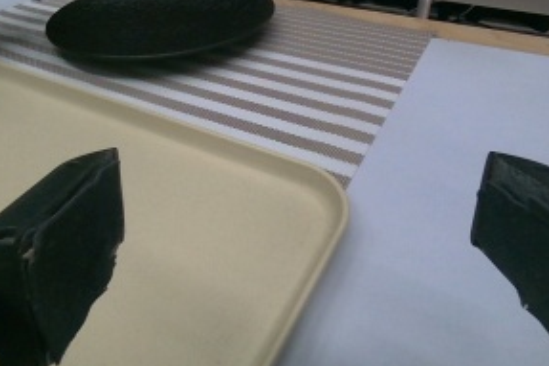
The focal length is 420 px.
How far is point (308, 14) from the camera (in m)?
0.43
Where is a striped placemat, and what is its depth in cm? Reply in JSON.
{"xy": [297, 91], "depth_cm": 30.8}
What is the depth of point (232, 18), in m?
0.39
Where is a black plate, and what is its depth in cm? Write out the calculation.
Pixel: (161, 18)
Edge pixels: (46, 29), (272, 7)
Size in the image = sqrt((272 - 46)^2 + (29 - 7)^2) = 227 px
Actual size: about 20.4 cm
Depth = focal length * actual size / size in the image = 420 * 20.4 / 227 = 37.7 cm
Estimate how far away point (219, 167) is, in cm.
23.7
